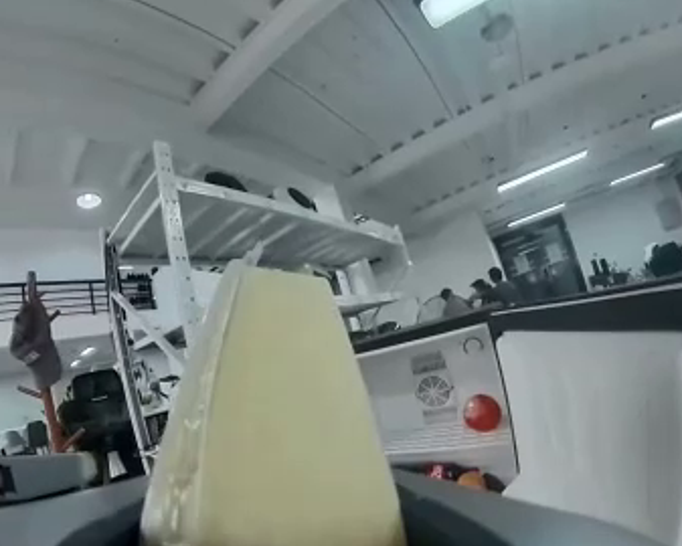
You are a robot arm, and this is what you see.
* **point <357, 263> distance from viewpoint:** 274 centimeters
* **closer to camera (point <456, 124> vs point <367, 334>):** Point <367, 334>
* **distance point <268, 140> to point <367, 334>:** 167 centimeters
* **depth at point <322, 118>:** 235 centimeters
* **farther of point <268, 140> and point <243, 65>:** Point <268, 140>
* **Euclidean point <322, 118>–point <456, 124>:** 132 centimeters
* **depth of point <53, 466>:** 13 centimeters
